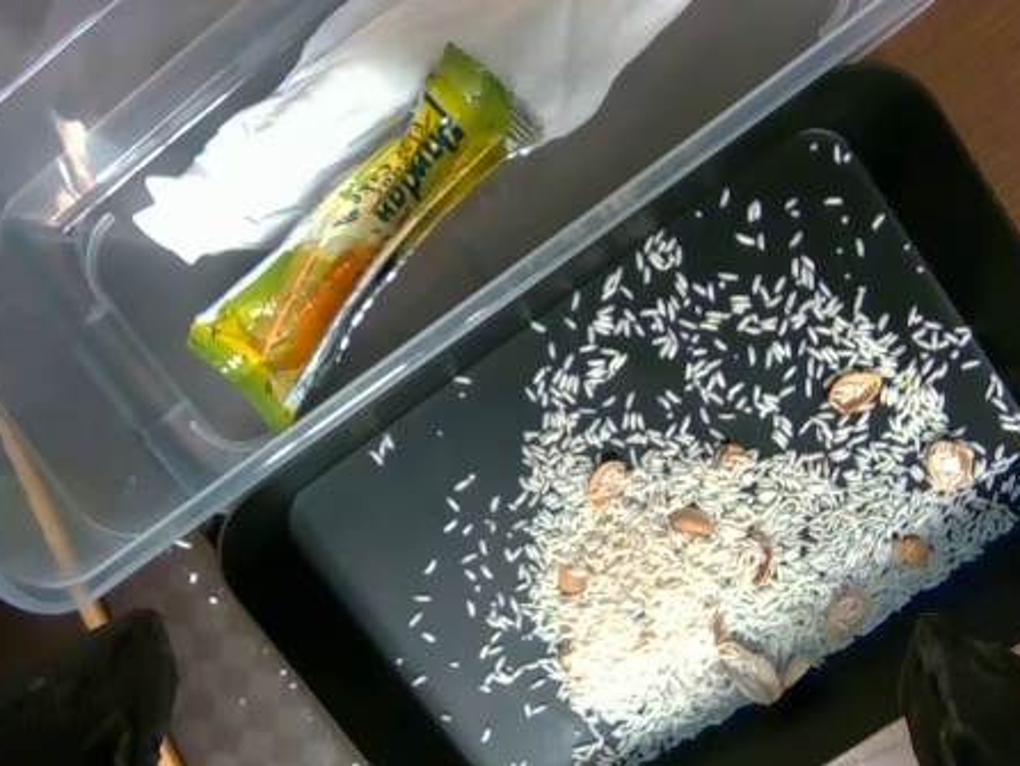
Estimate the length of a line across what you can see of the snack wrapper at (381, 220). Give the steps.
True size ≈ 13.4 cm
Opposite edges: (234, 380), (505, 86)
Apparent size = √((505 - 234)² + (380 - 86)²) = 400 px
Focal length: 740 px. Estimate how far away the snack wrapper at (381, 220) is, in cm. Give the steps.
Distance = focal length · true size / apparent size = 740 · 13.4 / 400 = 24.8 cm
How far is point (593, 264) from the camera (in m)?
0.261
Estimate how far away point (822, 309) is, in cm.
26.6
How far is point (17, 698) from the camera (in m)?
0.076
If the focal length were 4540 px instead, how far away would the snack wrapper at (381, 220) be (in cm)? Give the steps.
Distance = focal length · true size / apparent size = 4540 · 13.4 / 400 = 152.1 cm
